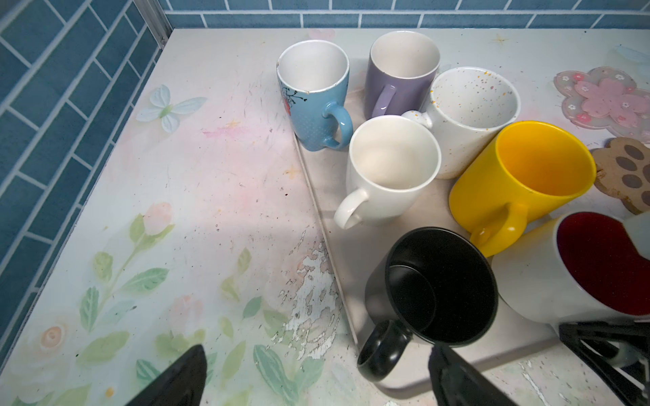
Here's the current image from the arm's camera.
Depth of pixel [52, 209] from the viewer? 34.4 centimeters.
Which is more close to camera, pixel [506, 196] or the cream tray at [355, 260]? Pixel [506, 196].
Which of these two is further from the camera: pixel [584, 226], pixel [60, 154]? Pixel [60, 154].
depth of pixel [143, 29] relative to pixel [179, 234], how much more 18.7 centimeters.
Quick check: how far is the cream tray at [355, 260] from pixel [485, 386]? 20.9 centimeters.
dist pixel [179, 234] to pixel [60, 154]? 25.0 centimeters.
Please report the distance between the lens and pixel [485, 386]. 6.8 centimeters.
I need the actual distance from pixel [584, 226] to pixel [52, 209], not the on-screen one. 65.4 centimeters.
